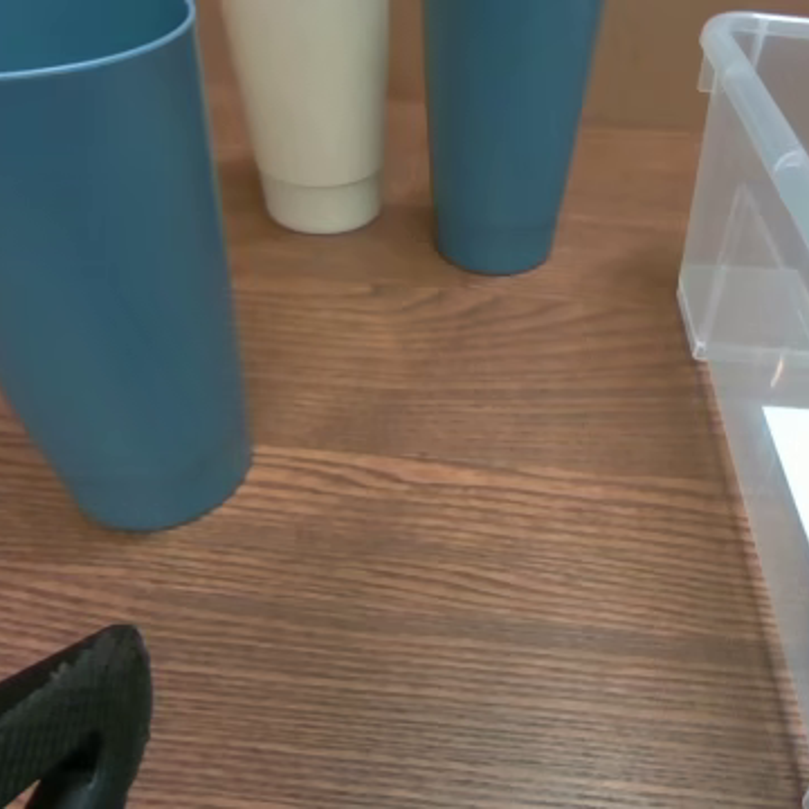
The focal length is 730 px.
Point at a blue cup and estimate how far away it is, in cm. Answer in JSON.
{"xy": [506, 46], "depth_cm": 31.7}
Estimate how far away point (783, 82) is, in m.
0.341
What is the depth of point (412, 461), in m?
0.300
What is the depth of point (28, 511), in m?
0.267
